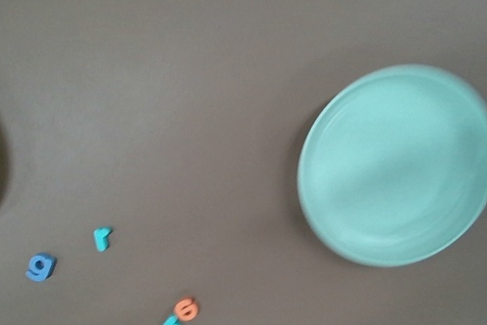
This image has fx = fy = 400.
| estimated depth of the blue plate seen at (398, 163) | 412 millimetres |
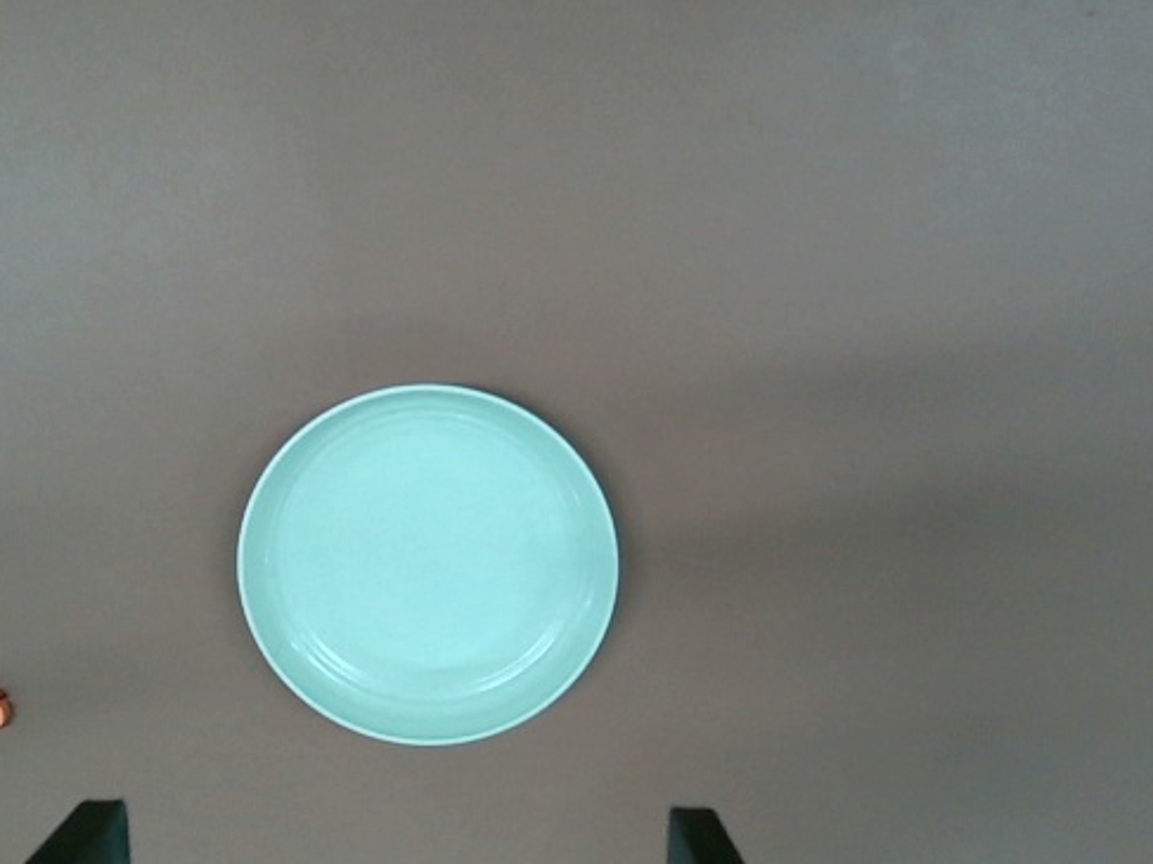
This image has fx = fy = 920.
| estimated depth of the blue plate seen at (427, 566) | 500 millimetres |
